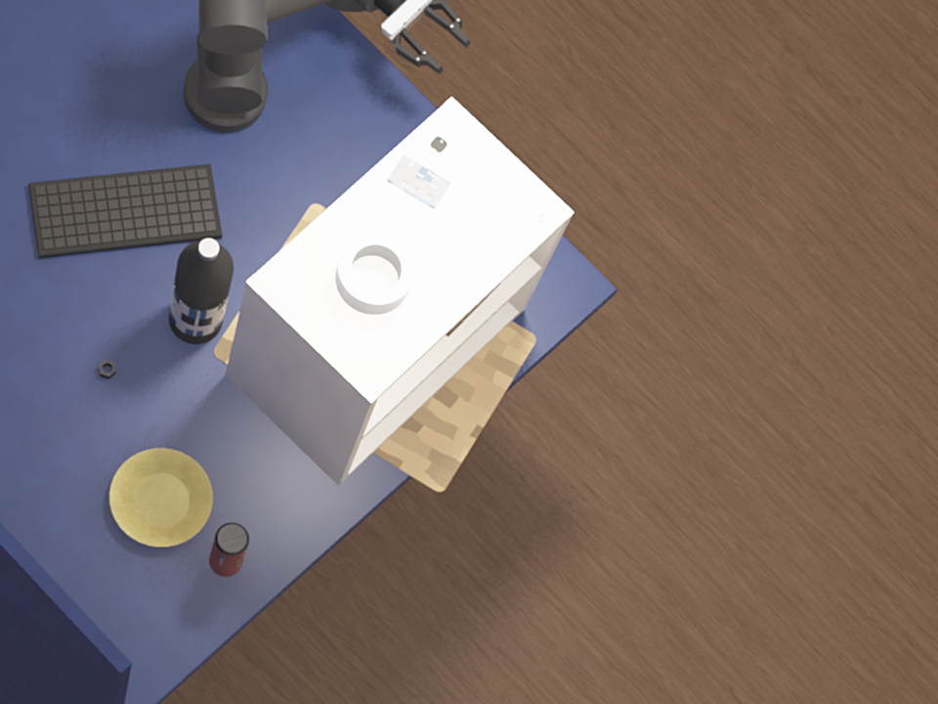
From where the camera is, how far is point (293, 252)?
3.983 m

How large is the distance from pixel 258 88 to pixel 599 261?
3.900 feet

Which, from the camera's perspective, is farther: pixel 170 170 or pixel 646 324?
pixel 646 324

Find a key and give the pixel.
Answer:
(437, 146)

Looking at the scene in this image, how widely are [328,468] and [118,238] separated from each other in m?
0.517

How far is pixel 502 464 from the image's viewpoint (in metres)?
5.192

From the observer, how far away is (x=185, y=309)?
166.28 inches

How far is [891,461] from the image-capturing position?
5.326 meters

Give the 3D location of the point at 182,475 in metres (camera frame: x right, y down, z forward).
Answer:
(-0.456, 0.197, 4.267)

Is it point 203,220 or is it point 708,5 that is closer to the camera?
point 203,220

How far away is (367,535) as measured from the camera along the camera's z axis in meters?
5.101

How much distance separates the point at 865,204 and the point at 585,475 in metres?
0.853

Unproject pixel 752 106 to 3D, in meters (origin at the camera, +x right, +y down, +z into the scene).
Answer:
(0.587, -0.508, 5.546)

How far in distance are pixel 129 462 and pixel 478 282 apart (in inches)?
26.00

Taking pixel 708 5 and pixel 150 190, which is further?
pixel 708 5

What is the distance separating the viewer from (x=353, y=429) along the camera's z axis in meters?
4.065

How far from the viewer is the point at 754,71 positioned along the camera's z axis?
5.574m

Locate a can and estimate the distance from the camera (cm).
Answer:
[229,550], 410.7 cm

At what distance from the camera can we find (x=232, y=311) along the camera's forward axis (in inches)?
172.54
